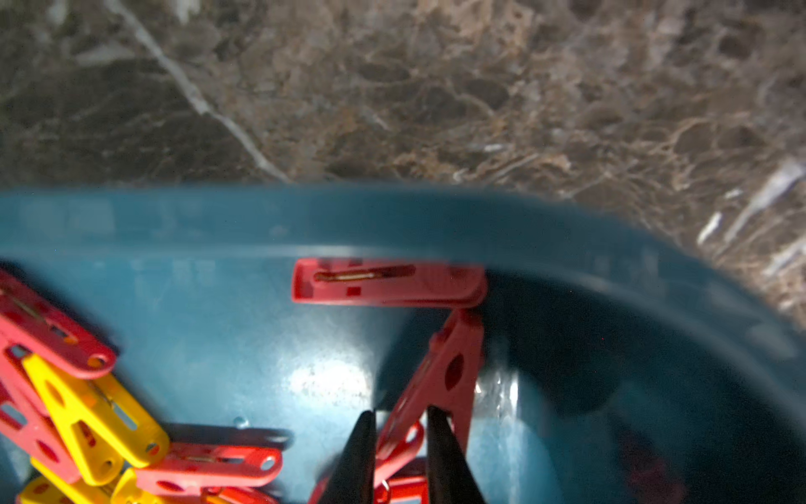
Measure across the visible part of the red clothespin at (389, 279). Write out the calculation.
True size ~ 1.2 cm
Opposite edges: (388, 306), (390, 261)
Size in the image = sqrt((390 - 388)**2 + (306 - 261)**2) = 45 px
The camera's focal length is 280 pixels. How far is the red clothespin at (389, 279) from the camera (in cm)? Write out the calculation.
Distance = focal length * true size / size in the image = 280 * 1.2 / 45 = 7.5 cm
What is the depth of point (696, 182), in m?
0.079
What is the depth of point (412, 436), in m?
0.089
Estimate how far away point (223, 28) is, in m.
0.082
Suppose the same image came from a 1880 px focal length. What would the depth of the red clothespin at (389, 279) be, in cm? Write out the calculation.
Distance = focal length * true size / size in the image = 1880 * 1.2 / 45 = 50.1 cm
